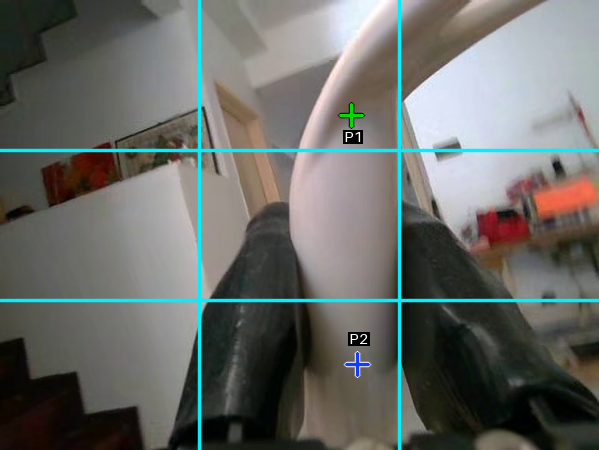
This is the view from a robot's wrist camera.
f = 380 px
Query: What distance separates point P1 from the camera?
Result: 6.1 centimeters.
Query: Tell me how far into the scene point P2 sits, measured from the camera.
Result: 7.3 centimeters.
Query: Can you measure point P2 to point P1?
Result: 4.7 centimeters.
